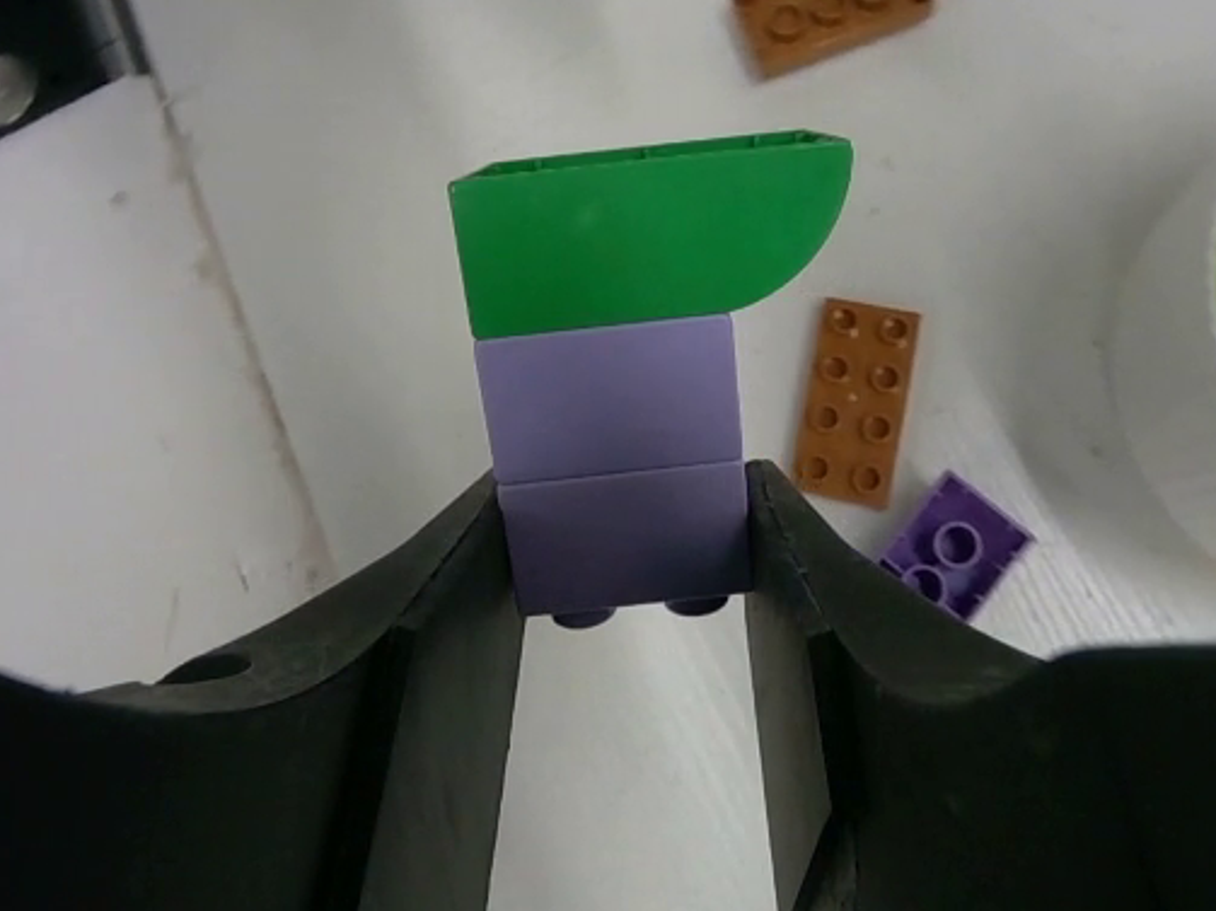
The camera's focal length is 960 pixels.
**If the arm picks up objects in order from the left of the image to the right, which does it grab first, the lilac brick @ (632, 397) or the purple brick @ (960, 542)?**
The lilac brick

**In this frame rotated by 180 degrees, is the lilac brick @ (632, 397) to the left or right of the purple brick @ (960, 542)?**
Right

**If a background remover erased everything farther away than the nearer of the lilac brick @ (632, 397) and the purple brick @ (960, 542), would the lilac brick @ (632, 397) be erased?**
No

